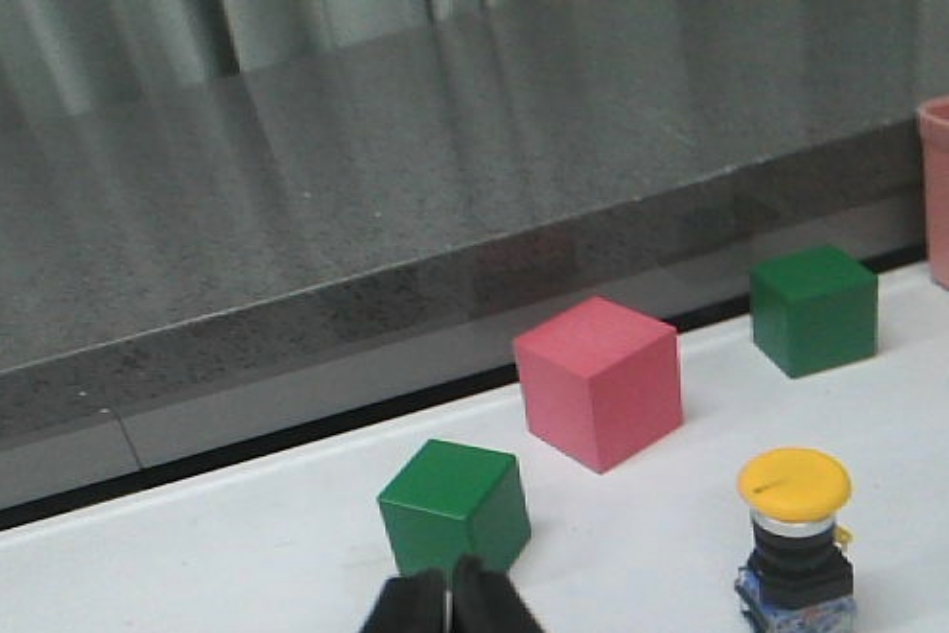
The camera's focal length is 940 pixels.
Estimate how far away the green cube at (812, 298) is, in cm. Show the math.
Real span ≈ 6.6 cm
Edges: (801, 251), (830, 366)
Apparent span = √((830 − 801)² + (366 − 251)²) = 119 px
Distance = focal length × real span ÷ apparent span = 940 × 6.6 ÷ 119 = 52.1 cm
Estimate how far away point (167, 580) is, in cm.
48.6
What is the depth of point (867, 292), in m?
0.497
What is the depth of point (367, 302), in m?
0.523
